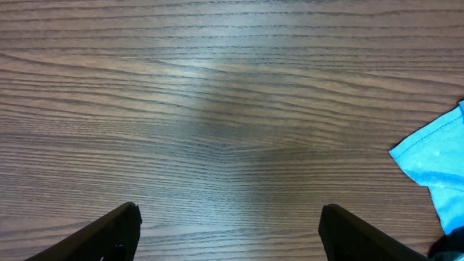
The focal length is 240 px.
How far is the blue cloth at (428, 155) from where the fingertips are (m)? I estimate 0.227m.
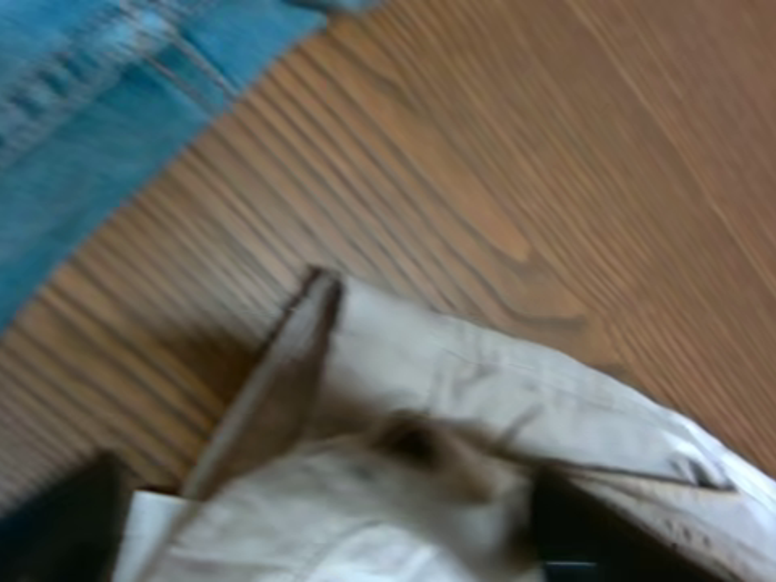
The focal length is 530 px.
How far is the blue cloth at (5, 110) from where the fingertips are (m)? I estimate 0.097m.
